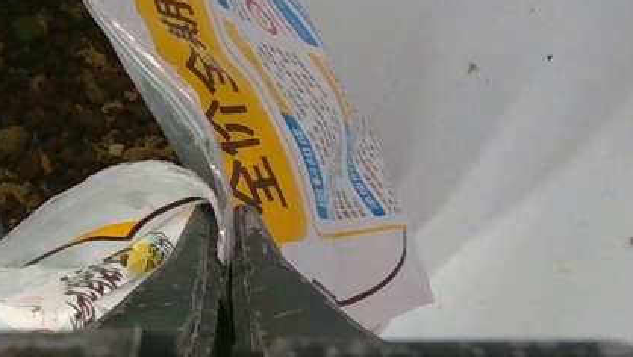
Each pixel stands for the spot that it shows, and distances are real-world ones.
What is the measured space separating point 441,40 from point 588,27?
0.092 meters

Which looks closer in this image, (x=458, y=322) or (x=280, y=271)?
(x=280, y=271)

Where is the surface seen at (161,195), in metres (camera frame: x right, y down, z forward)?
(-0.034, 0.004, 0.138)

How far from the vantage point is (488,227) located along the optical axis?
39.9cm

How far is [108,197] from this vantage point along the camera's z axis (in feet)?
0.446

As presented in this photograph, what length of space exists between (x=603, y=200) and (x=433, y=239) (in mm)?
101

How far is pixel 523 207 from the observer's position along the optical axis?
0.402 metres

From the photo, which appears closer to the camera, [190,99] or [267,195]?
[190,99]

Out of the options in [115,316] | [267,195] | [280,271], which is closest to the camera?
[115,316]

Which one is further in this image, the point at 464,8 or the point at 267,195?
the point at 464,8

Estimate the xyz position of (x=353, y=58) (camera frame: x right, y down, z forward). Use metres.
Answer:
(0.023, -0.078, 0.424)

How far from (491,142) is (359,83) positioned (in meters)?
0.087

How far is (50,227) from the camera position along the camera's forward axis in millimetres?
134

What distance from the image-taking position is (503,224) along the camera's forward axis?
39.9cm

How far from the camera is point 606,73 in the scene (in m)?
0.425

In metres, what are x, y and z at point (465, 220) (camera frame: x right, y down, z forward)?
(0.086, 0.024, 0.400)

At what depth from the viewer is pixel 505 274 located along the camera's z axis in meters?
0.392

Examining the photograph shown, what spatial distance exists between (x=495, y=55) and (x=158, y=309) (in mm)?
379

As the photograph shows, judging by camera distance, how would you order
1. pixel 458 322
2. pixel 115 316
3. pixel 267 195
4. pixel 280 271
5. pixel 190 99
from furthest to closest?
1. pixel 458 322
2. pixel 267 195
3. pixel 190 99
4. pixel 280 271
5. pixel 115 316

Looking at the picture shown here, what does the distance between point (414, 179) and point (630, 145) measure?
0.130 metres

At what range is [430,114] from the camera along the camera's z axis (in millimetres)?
416

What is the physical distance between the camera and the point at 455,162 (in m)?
0.408

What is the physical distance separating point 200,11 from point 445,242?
267mm
